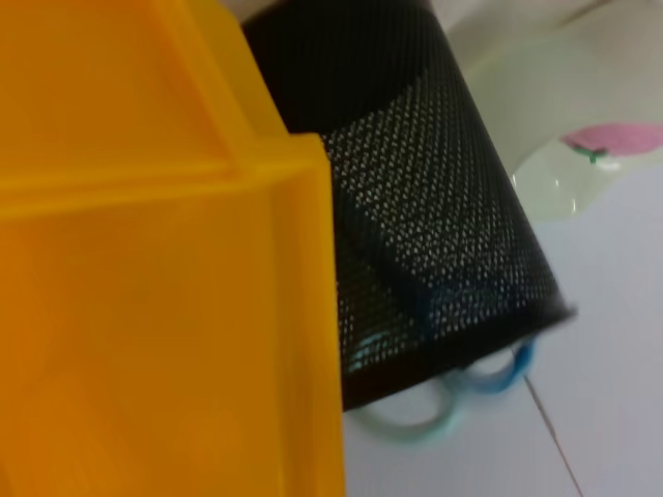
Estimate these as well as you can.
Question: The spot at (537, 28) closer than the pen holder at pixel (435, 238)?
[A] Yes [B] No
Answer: [B] No

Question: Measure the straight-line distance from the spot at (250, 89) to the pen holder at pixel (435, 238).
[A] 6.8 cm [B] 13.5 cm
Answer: [A] 6.8 cm

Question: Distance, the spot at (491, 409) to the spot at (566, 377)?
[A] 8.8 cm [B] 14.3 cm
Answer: [A] 8.8 cm

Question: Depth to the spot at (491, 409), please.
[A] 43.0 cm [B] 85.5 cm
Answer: [A] 43.0 cm

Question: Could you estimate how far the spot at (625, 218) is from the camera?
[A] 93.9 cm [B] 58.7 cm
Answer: [B] 58.7 cm

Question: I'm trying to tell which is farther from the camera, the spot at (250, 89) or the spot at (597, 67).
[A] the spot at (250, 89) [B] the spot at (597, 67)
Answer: [B] the spot at (597, 67)

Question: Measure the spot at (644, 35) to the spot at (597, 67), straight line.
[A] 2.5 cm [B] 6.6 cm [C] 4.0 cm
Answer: [A] 2.5 cm

